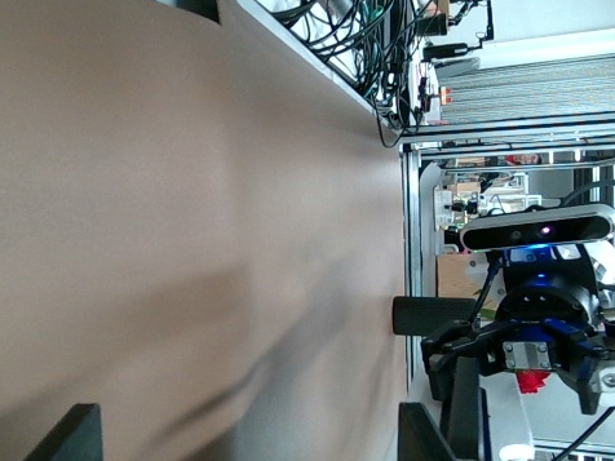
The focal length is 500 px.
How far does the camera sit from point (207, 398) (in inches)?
13.56

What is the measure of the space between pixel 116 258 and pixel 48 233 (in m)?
0.048

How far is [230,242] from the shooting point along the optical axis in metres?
0.383

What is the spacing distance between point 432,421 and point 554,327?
294 millimetres

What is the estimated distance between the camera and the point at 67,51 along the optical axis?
22.1cm

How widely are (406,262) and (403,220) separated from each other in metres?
0.133

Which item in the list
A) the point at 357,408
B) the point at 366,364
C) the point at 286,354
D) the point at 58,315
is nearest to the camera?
the point at 58,315

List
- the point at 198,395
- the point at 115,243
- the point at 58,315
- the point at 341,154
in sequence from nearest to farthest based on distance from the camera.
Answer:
the point at 58,315, the point at 115,243, the point at 198,395, the point at 341,154

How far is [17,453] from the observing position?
0.194 meters

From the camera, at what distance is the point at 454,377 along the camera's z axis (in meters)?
0.366

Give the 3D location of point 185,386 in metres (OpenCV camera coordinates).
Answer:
(-0.078, 0.100, 0.316)

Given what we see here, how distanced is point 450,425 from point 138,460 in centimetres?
18.1

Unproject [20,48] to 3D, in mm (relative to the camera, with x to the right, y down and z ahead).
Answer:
(-117, -74, 196)

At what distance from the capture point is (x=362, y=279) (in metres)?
0.889

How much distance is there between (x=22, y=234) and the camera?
0.647ft

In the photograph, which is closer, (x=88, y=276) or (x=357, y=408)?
(x=88, y=276)

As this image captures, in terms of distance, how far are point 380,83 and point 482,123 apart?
405 mm

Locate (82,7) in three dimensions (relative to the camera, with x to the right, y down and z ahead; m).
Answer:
(-0.107, -0.106, 0.230)

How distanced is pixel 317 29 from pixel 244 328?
415mm

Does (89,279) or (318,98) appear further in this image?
(318,98)

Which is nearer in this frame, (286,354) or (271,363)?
(271,363)

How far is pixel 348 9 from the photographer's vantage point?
0.731 m

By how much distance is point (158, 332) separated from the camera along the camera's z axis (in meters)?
0.288
